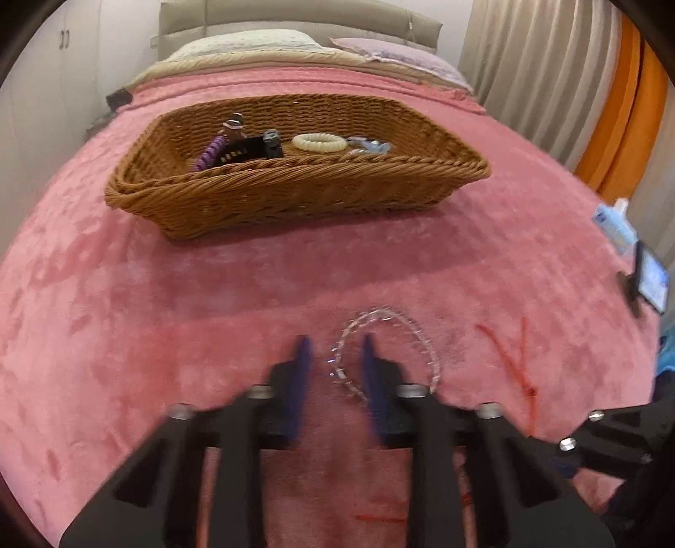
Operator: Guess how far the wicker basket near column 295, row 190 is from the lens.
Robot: It's 15 centimetres away.
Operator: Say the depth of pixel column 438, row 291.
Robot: Somewhere near 16 centimetres.
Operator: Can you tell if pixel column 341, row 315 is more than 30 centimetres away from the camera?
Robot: nope
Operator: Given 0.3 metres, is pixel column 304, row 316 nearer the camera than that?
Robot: yep
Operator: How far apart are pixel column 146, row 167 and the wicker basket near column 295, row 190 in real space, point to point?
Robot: Somewhere around 12 centimetres.
